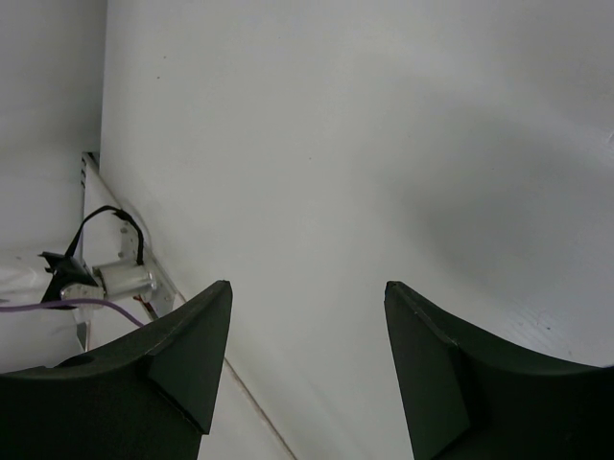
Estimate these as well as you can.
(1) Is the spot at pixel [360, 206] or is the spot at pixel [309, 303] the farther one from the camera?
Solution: The spot at pixel [309, 303]
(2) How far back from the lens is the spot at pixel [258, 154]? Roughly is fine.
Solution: 16 in
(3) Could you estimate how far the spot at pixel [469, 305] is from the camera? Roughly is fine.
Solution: 11 in
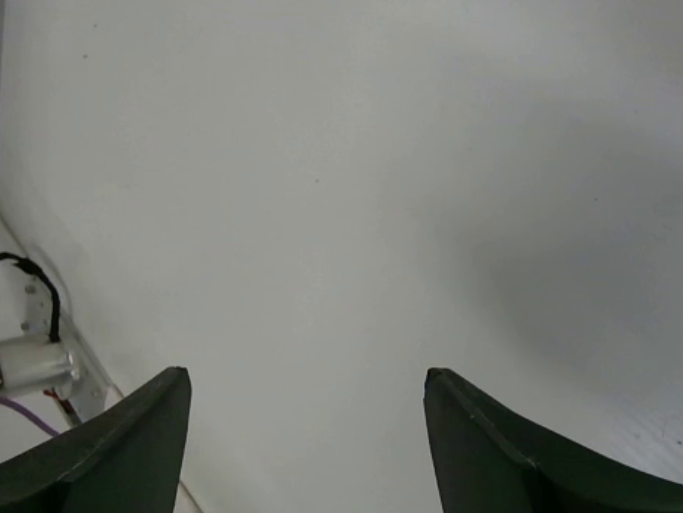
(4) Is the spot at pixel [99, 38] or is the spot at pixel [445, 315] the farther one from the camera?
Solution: The spot at pixel [99, 38]
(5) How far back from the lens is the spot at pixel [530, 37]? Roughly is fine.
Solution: 10 in
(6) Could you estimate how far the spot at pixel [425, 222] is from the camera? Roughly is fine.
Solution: 12 in
